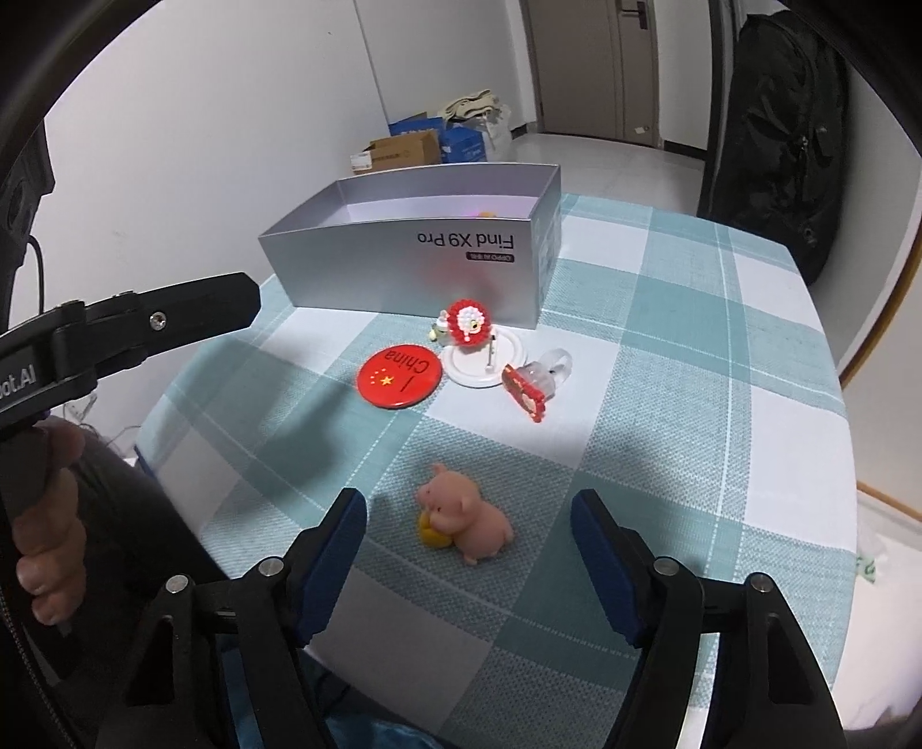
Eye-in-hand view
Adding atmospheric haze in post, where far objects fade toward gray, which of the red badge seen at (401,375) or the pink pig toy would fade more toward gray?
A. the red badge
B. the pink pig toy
A. the red badge

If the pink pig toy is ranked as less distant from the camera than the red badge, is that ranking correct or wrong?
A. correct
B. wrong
A. correct

